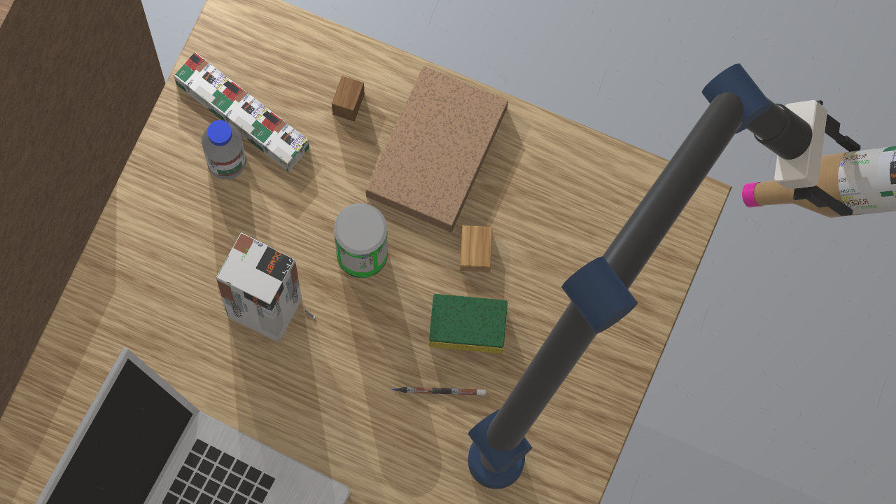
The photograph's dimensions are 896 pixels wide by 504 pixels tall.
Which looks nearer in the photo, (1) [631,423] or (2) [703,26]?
(1) [631,423]

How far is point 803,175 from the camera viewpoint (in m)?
2.70

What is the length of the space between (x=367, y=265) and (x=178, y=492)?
1.206 ft

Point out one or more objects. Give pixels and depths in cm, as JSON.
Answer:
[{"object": "block", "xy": [348, 98], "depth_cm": 305.5}]

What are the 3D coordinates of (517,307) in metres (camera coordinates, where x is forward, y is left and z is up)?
(3.030, -0.089, -0.071)

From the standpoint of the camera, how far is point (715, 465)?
3.80 m

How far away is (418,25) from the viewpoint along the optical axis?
3997 mm

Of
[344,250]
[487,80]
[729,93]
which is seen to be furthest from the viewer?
[487,80]

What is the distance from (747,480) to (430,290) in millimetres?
968

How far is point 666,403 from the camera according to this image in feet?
12.56

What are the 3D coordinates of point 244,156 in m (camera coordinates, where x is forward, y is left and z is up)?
(3.051, 0.262, 0.123)

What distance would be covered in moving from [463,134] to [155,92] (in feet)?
2.73

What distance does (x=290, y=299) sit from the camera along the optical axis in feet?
9.67

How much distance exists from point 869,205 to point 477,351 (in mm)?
541

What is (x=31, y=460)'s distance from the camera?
2.97m

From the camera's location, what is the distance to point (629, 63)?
3.98 metres

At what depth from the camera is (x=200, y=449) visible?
2961 mm

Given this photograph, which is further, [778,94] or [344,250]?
[778,94]
